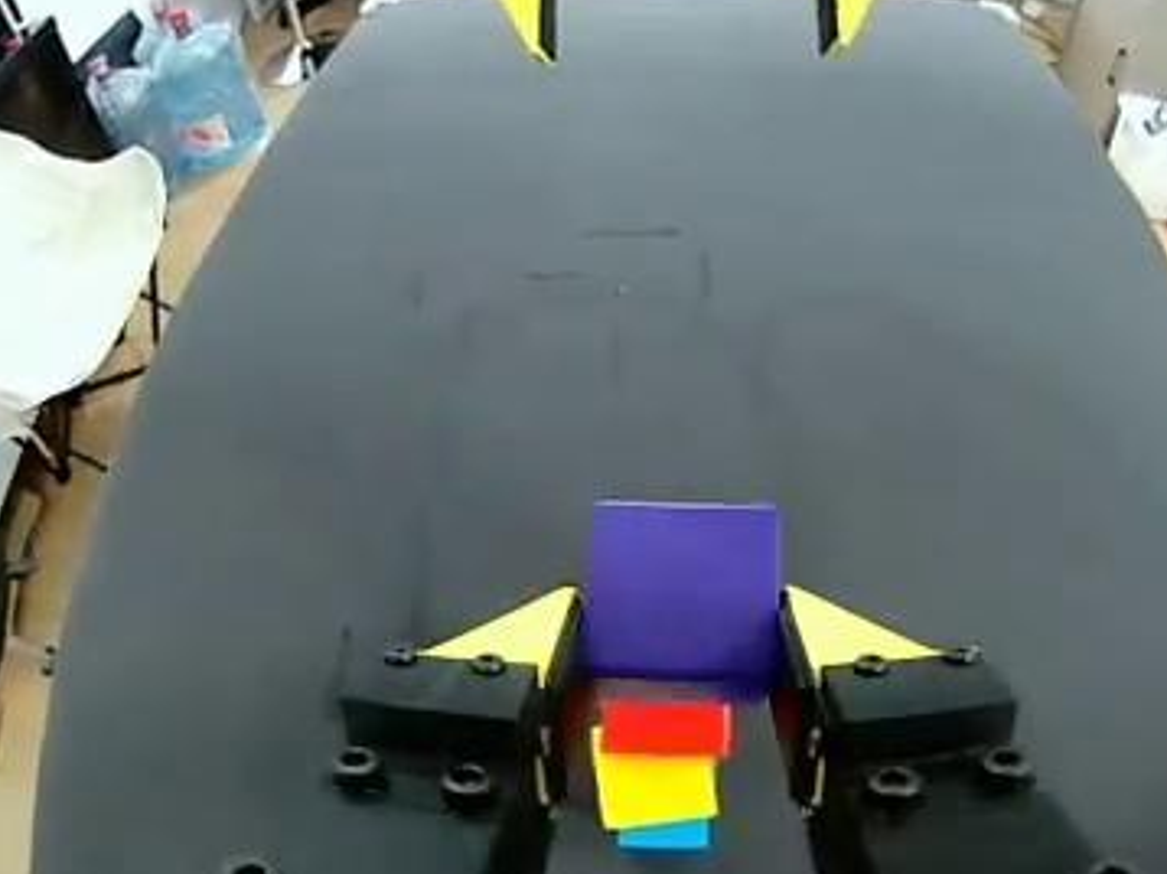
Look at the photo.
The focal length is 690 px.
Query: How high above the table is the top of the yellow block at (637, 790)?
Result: 9.0 cm.
